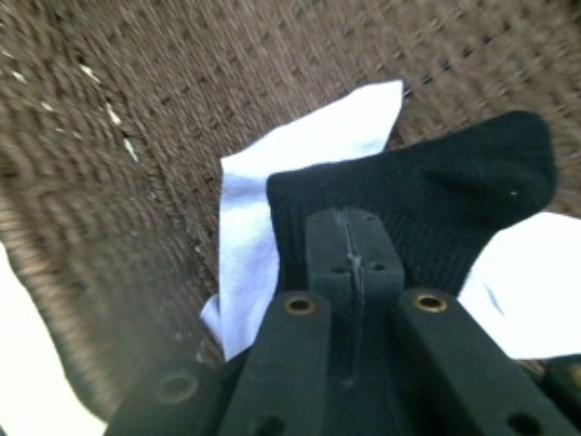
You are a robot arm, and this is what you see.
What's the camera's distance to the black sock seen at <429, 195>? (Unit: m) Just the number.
0.165
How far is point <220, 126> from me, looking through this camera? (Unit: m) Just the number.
0.227
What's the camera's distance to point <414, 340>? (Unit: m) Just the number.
0.065
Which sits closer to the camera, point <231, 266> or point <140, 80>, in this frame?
point <231, 266>
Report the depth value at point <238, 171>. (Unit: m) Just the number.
0.200
